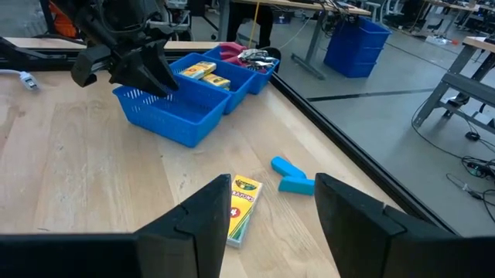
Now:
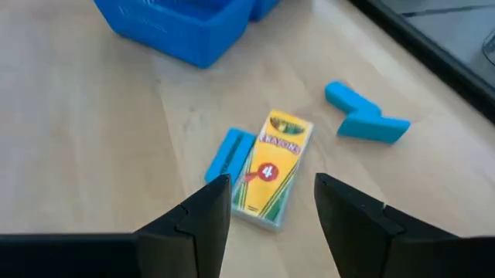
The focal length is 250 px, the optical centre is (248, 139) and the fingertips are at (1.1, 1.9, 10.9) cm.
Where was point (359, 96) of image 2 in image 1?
[292, 166]
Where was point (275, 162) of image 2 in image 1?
[238, 206]
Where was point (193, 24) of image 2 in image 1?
[188, 122]
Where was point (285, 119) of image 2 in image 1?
[245, 180]
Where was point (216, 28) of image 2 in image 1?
[202, 123]
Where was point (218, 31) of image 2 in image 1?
[203, 124]
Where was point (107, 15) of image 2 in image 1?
[126, 110]
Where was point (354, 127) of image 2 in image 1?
[287, 185]
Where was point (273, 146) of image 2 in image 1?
[237, 197]
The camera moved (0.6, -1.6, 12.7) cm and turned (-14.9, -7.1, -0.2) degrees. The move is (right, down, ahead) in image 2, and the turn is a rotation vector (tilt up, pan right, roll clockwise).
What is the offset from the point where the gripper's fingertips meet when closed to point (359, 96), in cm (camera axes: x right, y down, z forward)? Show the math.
In image 1: (292, 166)
Lens distortion: small
Without the rotation = (292, 166) rotated by (14.9, 7.1, 0.2) degrees = (325, 101)
Disparity in x = 325 - 359 = -34 px
Pixels from centre = 325 - 248 = 77 px
Depth = (focal length × move right - pixels from centre × move ahead) / disparity = (250 × 0.6 - 77 × 12.7) / (-34) = (150 - 977.9) / (-34) = -827.9 / (-34) = 24.3 cm
Right of the camera = (x - centre x) × depth / focal length = (359 - 248) × 24.3 / 250 = 10.8 cm
Down from the camera = (y - centre y) × depth / focal length = (96 - 139) × 24.3 / 250 = -4.2 cm
From the fingertips = (right, down, depth) - fingertips = (10.8, -4.2, 24.3) - (1.1, 1.9, 10.9) = (9.7, -6.1, 13.4) cm
Would closing now pinch that exact spot? no
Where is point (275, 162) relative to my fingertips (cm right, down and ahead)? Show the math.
In image 1: (238, 206)
Lens distortion: small
Without the rotation = (238, 206) rotated by (14.9, 7.1, 0.2) degrees = (269, 139)
Disparity in y = 139 - 162 = -23 px
Pixels from centre = 139 - 139 = 0 px
Depth = (focal length × move down - pixels from centre × move ahead) / disparity = (250 × (-1.6) - 0 × 12.7) / (-23) = (-400 - 0) / (-23) = -400 / (-23) = 17.4 cm
Right of the camera = (x - centre x) × depth / focal length = (275 - 248) × 17.4 / 250 = 1.9 cm
Down from the camera = (y - centre y) × depth / focal length = (162 - 139) × 17.4 / 250 = 1.6 cm
From the fingertips = (right, down, depth) - fingertips = (1.9, 1.6, 17.4) - (1.1, 1.9, 10.9) = (0.8, -0.3, 6.5) cm
Would closing now pinch that exact spot? no
